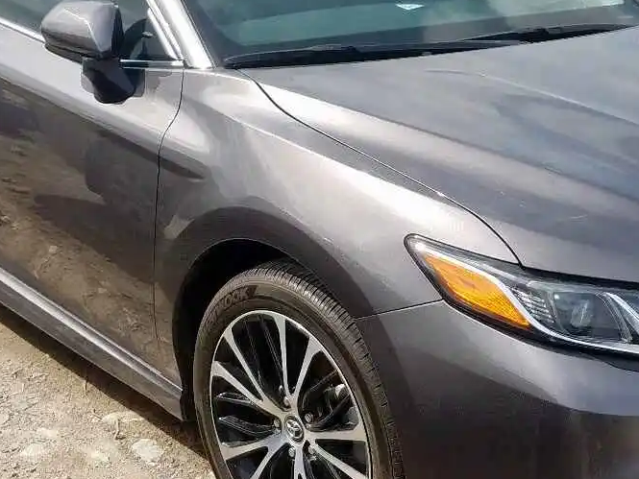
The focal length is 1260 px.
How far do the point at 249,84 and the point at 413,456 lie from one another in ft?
3.17

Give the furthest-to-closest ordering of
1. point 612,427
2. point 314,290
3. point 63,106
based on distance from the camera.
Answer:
point 63,106 → point 314,290 → point 612,427

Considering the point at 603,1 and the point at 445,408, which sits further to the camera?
the point at 603,1

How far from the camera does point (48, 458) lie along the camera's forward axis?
11.6 feet

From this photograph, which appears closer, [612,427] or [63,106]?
[612,427]

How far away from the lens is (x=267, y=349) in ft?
9.24

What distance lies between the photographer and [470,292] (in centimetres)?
232

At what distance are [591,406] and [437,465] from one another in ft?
1.13

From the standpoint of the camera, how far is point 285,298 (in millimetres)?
2658

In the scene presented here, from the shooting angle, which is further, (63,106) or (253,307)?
(63,106)

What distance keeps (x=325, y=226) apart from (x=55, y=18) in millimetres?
996

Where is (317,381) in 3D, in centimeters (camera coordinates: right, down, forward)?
(0, 30, 269)

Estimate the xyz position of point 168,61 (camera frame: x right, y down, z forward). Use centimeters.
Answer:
(-36, -43, 307)

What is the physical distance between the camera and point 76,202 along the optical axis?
3.28 m

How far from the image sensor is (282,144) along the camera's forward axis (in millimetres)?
2712

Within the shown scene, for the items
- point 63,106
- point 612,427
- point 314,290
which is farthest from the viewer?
point 63,106

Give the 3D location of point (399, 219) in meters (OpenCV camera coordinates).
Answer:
(0.16, -0.04, 2.45)

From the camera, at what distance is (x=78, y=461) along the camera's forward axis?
11.6 feet

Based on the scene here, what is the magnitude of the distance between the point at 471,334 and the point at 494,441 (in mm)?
196

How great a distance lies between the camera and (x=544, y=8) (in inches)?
138

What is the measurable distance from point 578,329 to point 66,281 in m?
1.67

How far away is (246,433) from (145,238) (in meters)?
0.53

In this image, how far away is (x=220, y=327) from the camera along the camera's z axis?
2.90m
